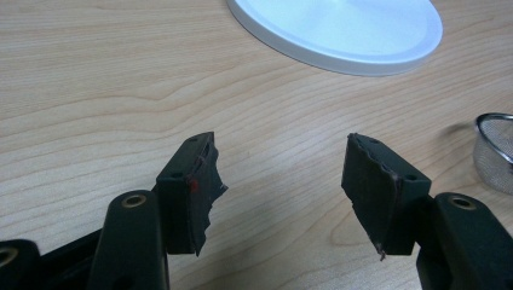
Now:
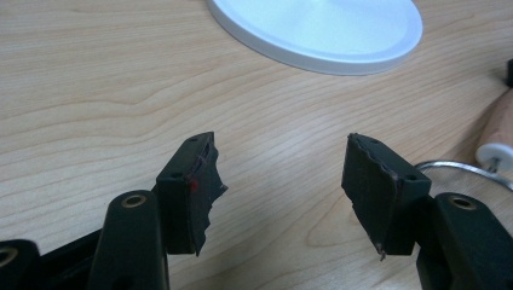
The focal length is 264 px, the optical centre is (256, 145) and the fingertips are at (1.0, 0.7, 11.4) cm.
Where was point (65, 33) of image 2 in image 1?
[90, 29]
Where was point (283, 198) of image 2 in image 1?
[306, 196]
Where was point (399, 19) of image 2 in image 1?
[419, 21]
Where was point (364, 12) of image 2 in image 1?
[383, 13]
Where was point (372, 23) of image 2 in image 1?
[391, 24]
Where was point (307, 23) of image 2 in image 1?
[327, 23]
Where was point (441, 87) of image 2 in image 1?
[461, 89]
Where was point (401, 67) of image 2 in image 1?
[421, 68]
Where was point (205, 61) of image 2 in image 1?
[226, 58]
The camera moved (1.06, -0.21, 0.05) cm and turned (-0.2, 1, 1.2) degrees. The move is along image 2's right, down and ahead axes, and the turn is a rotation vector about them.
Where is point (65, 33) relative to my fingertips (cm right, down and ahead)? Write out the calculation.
In image 1: (90, 29)
Lens distortion: small
With the camera's turn undone = (90, 29) rotated by (0.2, -1, -1.2) degrees = (81, 30)
Disparity in x = 81 − 65 = 16 px
Pixels from centre = 81 − 256 = -175 px
Depth = (focal length × move right − pixels from centre × move ahead) ÷ disparity = (264 × 1.06 − (-175) × 0.05) ÷ 16 = (279.84 − (-8.75)) ÷ 16 = 288.59 ÷ 16 = 18.0 cm
Right of the camera ≈ -13.2 cm
Down from the camera ≈ -7.8 cm
From the fingertips = (right, down, depth) − fingertips = (-13.2, -7.8, 18.0) − (1.0, 0.7, 11.4) = (-14.2, -8.5, 6.6) cm
Between the fingers? no
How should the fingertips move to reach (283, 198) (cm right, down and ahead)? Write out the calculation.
In image 1: (306, 196)
Lens distortion: small
With the camera's turn undone = (306, 196) rotated by (0.2, -1, -1.2) degrees = (302, 194)
Disparity in x = 302 − 283 = 19 px
Pixels from centre = 302 − 256 = 46 px
Depth = (focal length × move right − pixels from centre × move ahead) ÷ disparity = (264 × 1.06 − 46 × 0.05) ÷ 19 = (279.84 − 2.3) ÷ 19 = 277.54 ÷ 19 = 14.6 cm
Right of the camera = (x − centre x) × depth ÷ focal length = (283 − 256) × 14.6 ÷ 264 = 1.5 cm
Down from the camera = (y − centre y) × depth ÷ focal length = (198 − 145) × 14.6 ÷ 264 = 2.9 cm
From the fingertips = (right, down, depth) − fingertips = (1.5, 2.9, 14.6) − (1.0, 0.7, 11.4) = (0.5, 2.2, 3.2) cm
Between the fingers? no
